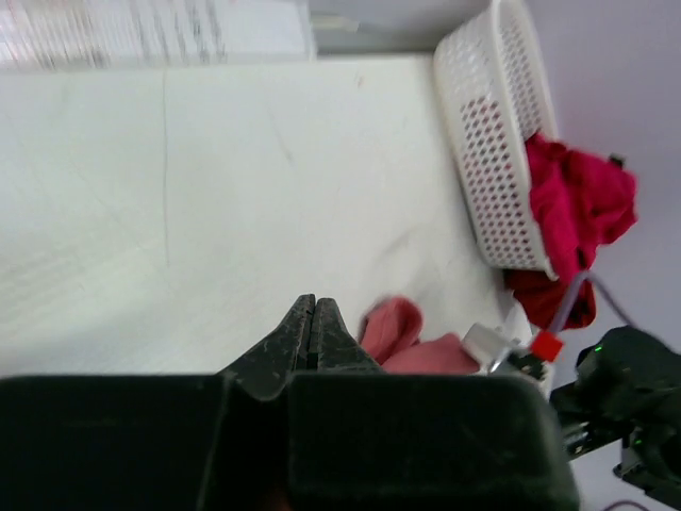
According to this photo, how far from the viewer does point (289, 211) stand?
28.6 centimetres

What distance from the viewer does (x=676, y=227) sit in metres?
0.61

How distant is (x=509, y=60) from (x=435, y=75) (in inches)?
7.54

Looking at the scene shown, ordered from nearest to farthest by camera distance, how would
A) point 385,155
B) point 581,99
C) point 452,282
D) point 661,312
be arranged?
1. point 385,155
2. point 452,282
3. point 581,99
4. point 661,312

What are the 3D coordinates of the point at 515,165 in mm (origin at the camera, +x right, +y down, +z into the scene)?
(206, -106, 468)

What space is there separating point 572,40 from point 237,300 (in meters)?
0.63

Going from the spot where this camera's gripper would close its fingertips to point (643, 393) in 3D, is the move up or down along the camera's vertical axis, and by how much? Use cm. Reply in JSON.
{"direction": "down", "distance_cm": 8.4}

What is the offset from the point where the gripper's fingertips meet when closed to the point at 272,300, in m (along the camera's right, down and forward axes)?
(-0.032, 0.009, 0.115)

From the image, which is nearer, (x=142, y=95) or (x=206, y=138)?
(x=142, y=95)

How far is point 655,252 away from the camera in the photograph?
2.086ft

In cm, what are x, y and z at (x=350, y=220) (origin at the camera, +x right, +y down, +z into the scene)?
(1.5, -3.1, 33.9)

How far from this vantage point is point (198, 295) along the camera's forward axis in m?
0.22

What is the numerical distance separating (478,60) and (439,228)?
0.620 feet

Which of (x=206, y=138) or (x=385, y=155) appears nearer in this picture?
(x=206, y=138)

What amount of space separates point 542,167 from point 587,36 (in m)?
0.26

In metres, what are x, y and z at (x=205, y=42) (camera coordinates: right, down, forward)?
(-0.076, -0.130, 0.248)

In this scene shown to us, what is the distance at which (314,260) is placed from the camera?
299 mm

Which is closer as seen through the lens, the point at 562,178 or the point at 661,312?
the point at 562,178

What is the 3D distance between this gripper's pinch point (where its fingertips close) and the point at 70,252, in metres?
0.11

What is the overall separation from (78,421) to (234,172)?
0.23 metres

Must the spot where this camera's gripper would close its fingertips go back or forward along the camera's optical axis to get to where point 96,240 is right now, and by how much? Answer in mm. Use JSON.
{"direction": "forward", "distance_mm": 37}

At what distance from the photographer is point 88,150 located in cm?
18.8

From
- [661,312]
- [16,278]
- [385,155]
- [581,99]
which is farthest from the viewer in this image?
[661,312]

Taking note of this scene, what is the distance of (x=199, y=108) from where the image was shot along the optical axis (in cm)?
23.7

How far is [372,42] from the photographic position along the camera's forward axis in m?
0.42

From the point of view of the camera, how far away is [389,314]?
355 millimetres

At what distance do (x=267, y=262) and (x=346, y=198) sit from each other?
0.10m
